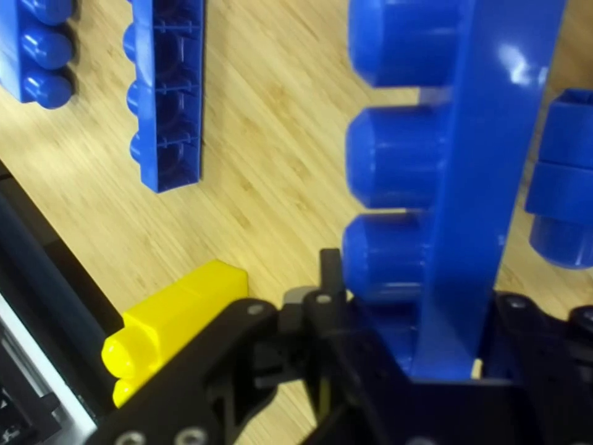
From this vantage point, how far off is the point at [341, 97], in metres?
Answer:
The picture puts the point at [341, 97] at a depth of 0.215 metres.
Quick sanity check: the point at [144, 427] more than 0.2 metres out from the camera?
Answer:
No.
Check whether the distance from the camera to the point at [462, 138] exceeds 0.063 metres.
Answer:
Yes.
is the point at [326, 128] nearer to camera compared to the point at [475, 135]
Answer:
No.
